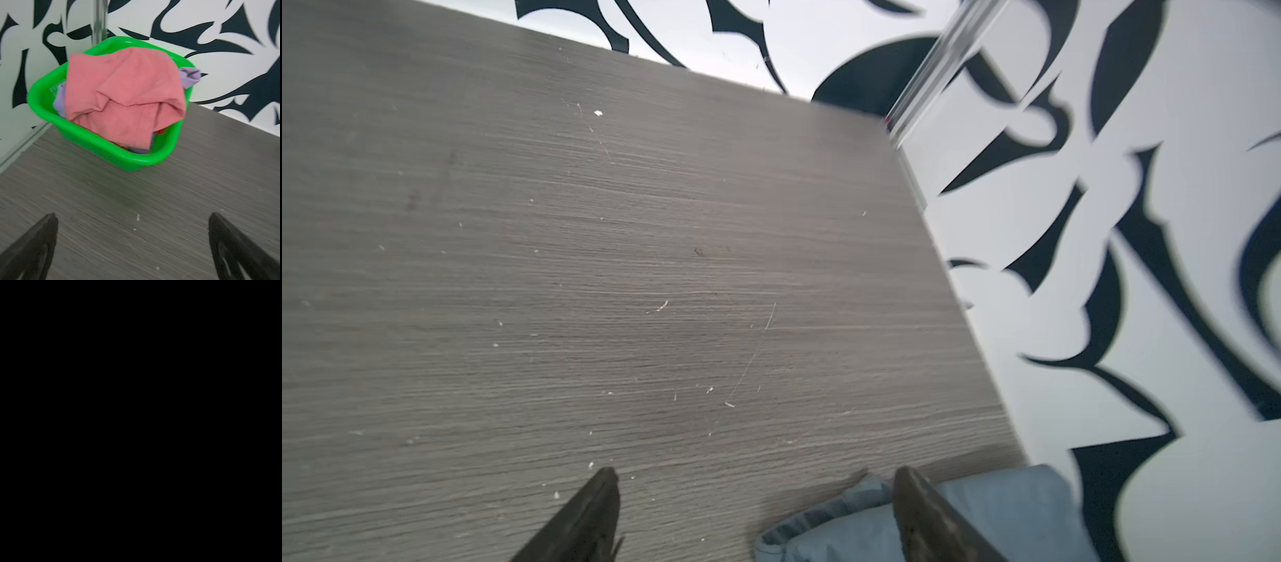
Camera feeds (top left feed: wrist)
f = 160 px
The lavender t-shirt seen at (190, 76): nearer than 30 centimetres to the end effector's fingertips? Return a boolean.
false
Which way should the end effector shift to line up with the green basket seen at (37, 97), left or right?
left
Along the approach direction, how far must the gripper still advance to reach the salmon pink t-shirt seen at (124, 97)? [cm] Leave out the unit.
20.1
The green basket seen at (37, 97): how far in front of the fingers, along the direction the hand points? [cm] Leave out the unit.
20.7
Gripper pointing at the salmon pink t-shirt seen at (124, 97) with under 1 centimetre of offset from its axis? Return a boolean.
false
